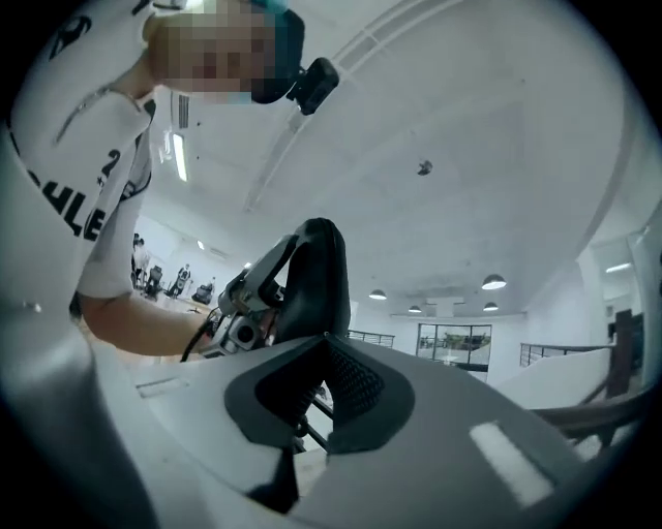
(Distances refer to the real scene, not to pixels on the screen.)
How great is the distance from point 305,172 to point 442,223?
9.795 feet

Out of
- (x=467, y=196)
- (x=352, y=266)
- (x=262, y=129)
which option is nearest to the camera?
(x=262, y=129)

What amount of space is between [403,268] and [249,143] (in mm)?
5145

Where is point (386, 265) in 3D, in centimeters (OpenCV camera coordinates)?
(190.9, 17.3, 490.4)

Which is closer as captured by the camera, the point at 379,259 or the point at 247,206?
the point at 247,206

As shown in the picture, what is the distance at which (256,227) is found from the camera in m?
4.162

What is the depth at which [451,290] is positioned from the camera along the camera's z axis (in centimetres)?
477.1

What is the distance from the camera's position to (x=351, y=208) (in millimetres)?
3230

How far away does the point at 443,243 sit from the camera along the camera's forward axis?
3.333 metres

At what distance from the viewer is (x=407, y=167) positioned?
6.906 feet

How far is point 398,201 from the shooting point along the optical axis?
9.092ft

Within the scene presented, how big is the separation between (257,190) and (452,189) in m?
3.798

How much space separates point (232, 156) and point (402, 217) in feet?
11.823

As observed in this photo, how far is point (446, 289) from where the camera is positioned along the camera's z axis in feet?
16.131

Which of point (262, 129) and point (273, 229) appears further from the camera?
point (273, 229)

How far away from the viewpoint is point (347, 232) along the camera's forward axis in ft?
13.197

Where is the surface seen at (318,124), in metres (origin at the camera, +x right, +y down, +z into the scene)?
(-0.134, -1.897, 1.782)
